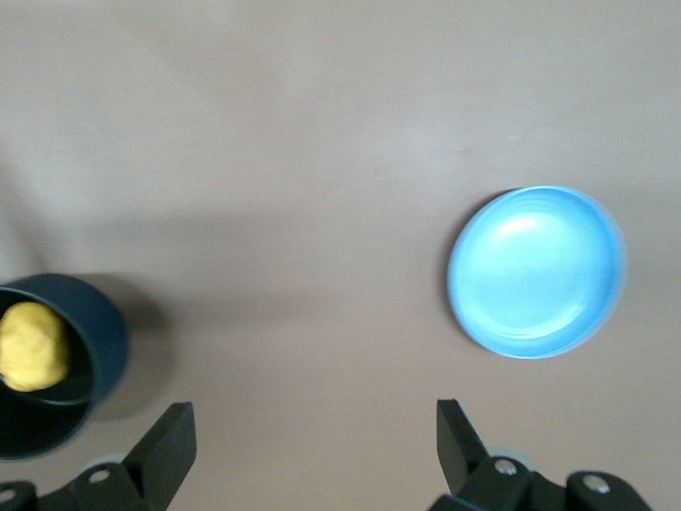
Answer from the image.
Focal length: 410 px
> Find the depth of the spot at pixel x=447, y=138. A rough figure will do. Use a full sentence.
The photo places the spot at pixel x=447, y=138 at a depth of 448 mm.
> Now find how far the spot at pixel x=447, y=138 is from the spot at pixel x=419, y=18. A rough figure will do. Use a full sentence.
The distance from the spot at pixel x=419, y=18 to the spot at pixel x=447, y=138 is 126 mm.
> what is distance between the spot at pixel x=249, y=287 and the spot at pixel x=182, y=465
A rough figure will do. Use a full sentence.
The 3D distance between the spot at pixel x=249, y=287 and the spot at pixel x=182, y=465 comes to 330 mm.
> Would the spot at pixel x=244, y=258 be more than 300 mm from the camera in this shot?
yes
